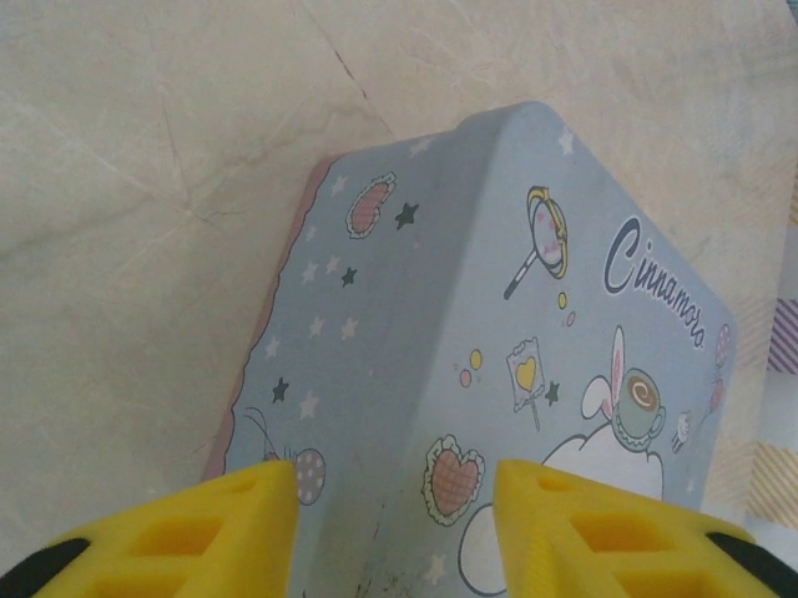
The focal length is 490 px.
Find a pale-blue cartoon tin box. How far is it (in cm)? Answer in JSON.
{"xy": [478, 305], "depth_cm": 9.4}
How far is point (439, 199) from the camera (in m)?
0.102
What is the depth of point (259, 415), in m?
0.129
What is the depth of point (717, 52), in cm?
35.8
